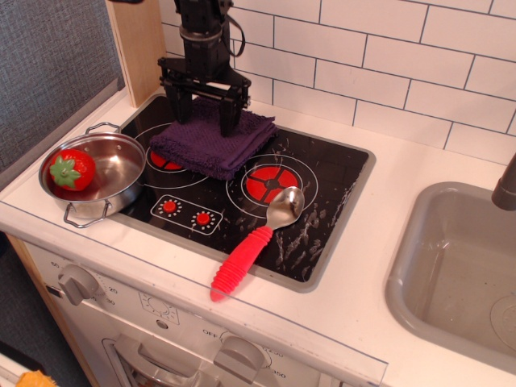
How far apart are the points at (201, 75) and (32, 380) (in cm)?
31.7
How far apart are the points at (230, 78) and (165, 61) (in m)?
0.075
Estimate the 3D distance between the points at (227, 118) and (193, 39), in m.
0.088
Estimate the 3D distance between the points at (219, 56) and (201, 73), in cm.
2.6
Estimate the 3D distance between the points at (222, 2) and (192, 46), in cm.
5.1
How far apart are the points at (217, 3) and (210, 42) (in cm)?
3.7
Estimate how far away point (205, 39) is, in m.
0.453
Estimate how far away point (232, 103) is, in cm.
49.1
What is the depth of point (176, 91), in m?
0.512
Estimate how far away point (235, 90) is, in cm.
49.2
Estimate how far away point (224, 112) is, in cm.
50.1
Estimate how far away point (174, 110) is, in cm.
53.1
